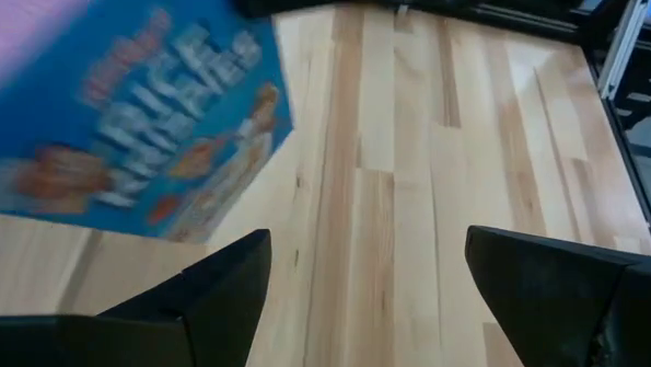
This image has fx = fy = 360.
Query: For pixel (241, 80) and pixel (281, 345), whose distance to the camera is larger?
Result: Pixel (281, 345).
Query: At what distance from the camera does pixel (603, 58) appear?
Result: Around 54.4 cm.
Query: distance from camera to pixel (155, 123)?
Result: Around 8.2 cm.
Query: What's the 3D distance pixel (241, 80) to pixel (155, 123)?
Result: Around 2.6 cm.
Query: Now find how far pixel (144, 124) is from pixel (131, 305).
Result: Around 3.9 cm.
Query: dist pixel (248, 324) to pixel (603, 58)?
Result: Around 68.9 cm.
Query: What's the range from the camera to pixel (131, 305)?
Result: Around 6.3 cm.
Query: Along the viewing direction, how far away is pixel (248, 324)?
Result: Around 8.8 cm.
